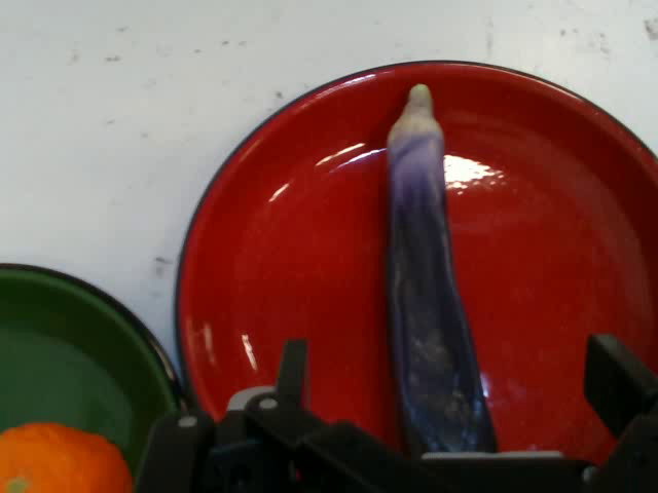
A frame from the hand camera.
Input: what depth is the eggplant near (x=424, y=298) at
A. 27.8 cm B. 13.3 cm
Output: A
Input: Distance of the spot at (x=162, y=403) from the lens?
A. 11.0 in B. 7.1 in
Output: A
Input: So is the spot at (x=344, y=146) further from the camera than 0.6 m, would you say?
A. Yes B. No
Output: B
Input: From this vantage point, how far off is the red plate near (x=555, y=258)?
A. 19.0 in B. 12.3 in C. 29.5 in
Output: B
